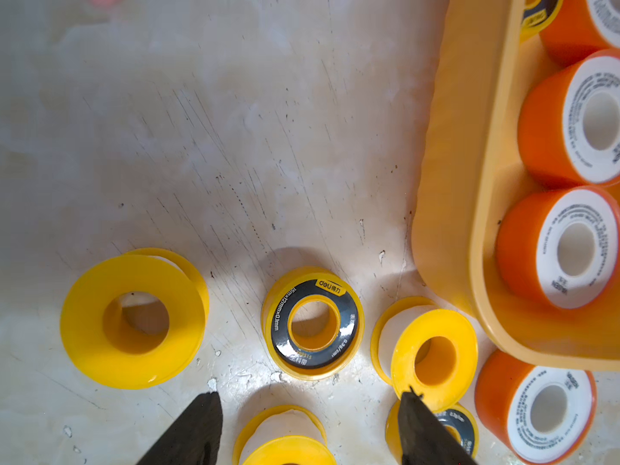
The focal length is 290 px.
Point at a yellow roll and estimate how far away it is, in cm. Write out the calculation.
Location: (129, 359)
Opposite edges: (114, 257), (159, 383)
Size in pixels = √((159 - 114)² + (383 - 257)²) = 134 px
Actual size ≈ 5.6 cm
Distance from the camera = focal length · actual size / size in pixels = 290 · 5.6 / 134 = 12.1 cm
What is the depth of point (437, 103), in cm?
15.6
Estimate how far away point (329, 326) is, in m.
0.163
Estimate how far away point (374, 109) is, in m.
0.163
